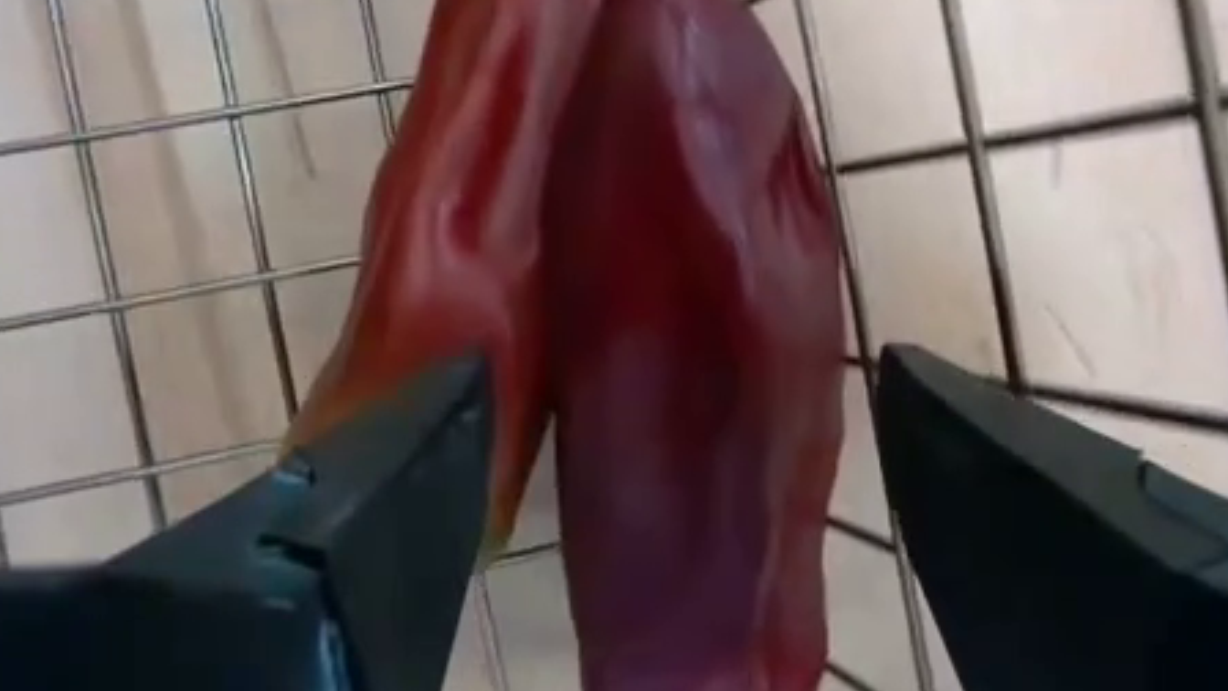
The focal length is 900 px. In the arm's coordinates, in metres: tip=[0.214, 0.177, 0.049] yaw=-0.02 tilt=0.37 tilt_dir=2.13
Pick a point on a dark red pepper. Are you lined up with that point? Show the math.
Dark red pepper: pixel (692, 278)
Spot straight below the gripper: (702, 386)
Gap right in the picture ≈ -0.001 m
Gap up in the picture ≈ 0.014 m
Picture right, in the arm's axes = (cos(yaw), sin(yaw)) = (cos(-0.02), sin(-0.02)) = (1.000, -0.020)
Picture up, in the arm's axes = (-sin(yaw), cos(yaw)) = (0.020, 1.000)
Move = gap right × picture right + gap up × picture up = -0.001 × (1.000, -0.020) + 0.014 × (0.020, 1.000) = (-0.001, 0.014) m
Goal = tip + move = (0.214, 0.177) + (-0.001, 0.014) = (0.213, 0.191) m
Distance to move = √((-0.001)² + 0.014²) = 0.014 m
Lined up (within 0.02 m)? 0.014 < 0.02, so yes
